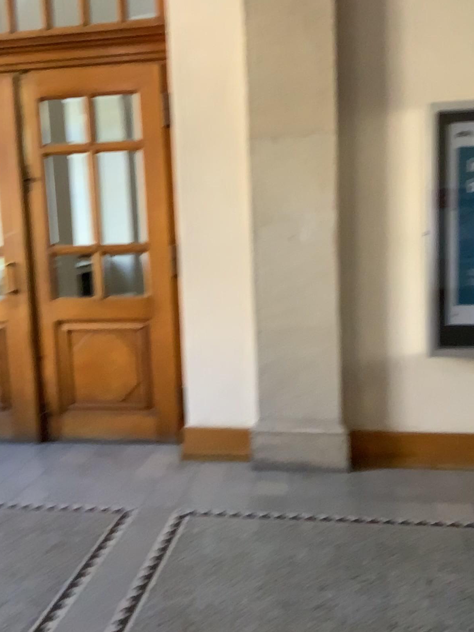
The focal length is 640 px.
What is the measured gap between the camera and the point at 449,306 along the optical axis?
3843 millimetres

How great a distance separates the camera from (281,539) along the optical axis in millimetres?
3253

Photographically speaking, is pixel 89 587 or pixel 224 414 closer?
pixel 89 587

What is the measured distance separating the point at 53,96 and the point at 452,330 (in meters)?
3.06

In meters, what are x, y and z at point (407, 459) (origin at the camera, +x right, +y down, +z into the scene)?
(1.08, 0.90, 4.10)

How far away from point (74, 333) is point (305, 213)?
189cm

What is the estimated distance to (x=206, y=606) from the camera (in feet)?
8.99

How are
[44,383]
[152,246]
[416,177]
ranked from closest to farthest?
[416,177], [152,246], [44,383]

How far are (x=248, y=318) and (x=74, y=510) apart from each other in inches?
59.7

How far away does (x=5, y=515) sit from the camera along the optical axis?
11.9ft

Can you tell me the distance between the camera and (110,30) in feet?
13.8

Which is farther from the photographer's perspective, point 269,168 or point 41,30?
point 41,30

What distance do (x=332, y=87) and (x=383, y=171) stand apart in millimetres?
593

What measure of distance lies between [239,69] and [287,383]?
1.94 meters

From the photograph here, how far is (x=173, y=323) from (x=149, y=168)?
1082 mm

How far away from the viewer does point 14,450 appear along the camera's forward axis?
463cm

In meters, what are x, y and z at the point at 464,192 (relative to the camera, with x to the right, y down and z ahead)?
(1.33, -0.72, 3.72)

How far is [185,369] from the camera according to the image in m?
4.27

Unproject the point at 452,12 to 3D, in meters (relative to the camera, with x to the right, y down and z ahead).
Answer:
(1.25, -1.77, 3.64)

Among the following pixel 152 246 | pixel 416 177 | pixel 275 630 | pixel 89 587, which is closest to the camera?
pixel 275 630

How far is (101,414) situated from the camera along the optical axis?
4683mm

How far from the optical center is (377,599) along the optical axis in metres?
2.73
